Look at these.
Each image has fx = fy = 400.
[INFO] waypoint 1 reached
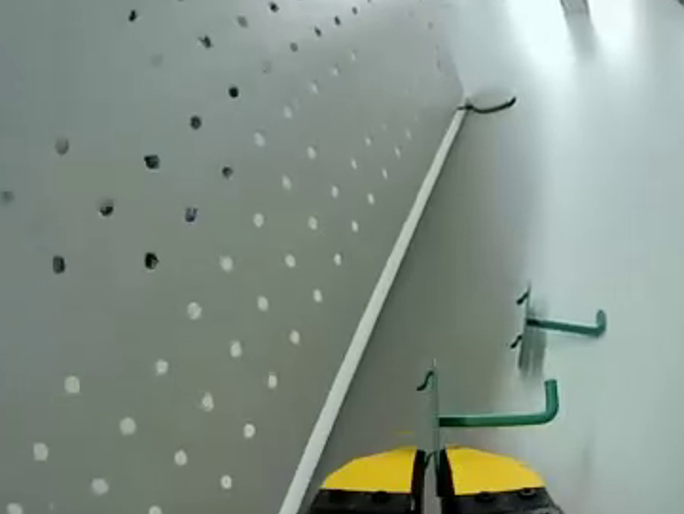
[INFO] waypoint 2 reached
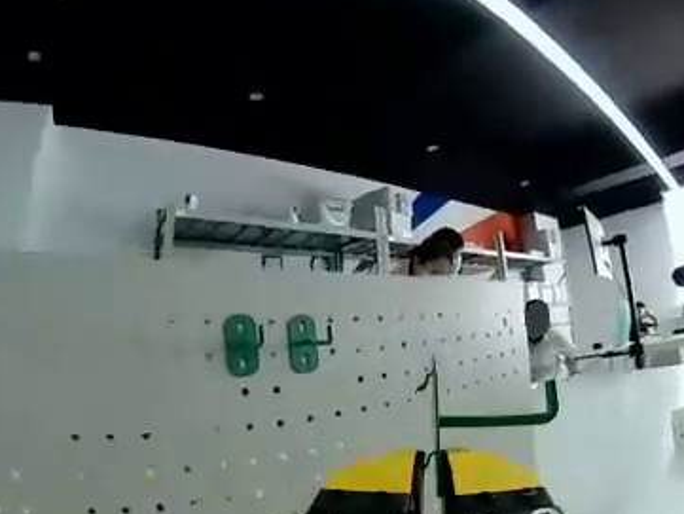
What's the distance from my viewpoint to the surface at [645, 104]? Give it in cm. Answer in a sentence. The surface at [645, 104] sits about 283.7cm away.
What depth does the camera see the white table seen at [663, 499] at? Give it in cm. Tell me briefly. Estimated at 37.2cm.
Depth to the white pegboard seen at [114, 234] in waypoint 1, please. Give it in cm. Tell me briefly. Somewhere near 12.1cm.
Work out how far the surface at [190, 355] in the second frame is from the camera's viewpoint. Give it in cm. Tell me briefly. 25.6cm, roughly.
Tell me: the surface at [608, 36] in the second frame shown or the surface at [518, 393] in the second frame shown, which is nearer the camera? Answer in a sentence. That's the surface at [518, 393] in the second frame shown.
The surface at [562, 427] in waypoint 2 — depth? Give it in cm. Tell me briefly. Approximately 93.9cm.
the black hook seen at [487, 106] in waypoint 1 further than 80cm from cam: nope
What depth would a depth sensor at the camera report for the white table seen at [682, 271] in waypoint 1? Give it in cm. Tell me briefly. Roughly 15.3cm from the viewpoint.
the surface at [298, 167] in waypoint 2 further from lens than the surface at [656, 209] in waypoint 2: nope
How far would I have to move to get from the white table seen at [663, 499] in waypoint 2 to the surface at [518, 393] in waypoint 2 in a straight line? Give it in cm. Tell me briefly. Best guess: 32.8cm.
